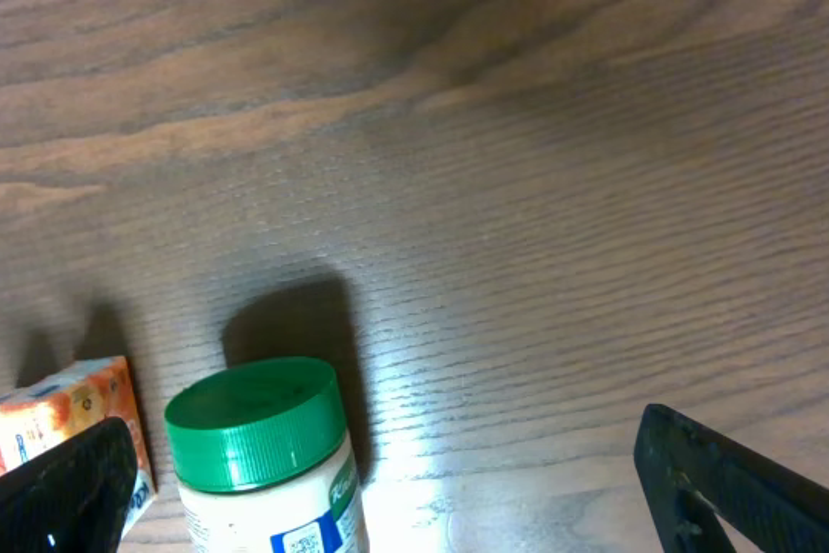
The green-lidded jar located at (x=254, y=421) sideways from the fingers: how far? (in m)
left 0.039

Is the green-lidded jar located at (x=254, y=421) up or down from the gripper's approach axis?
down

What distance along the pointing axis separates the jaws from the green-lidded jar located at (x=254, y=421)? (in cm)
5.3

